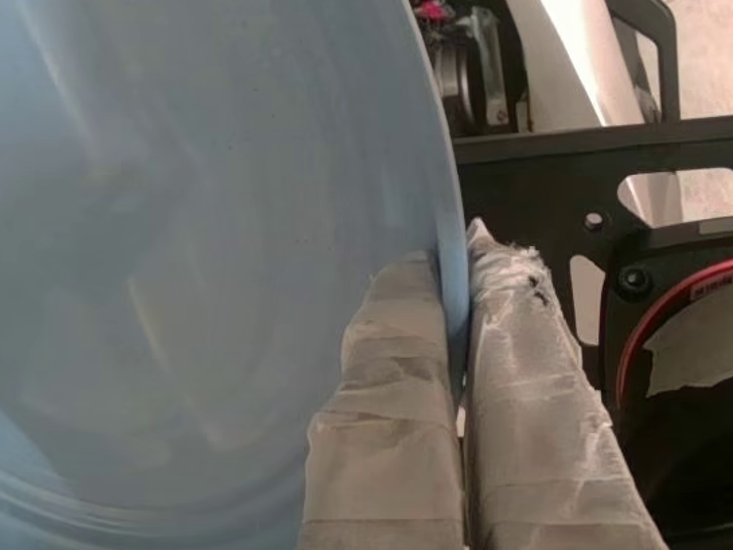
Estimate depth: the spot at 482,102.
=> 846 millimetres.
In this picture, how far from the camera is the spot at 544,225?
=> 274 millimetres.
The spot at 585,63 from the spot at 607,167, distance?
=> 567 millimetres.
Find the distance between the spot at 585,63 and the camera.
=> 797 millimetres.
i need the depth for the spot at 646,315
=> 255 millimetres.
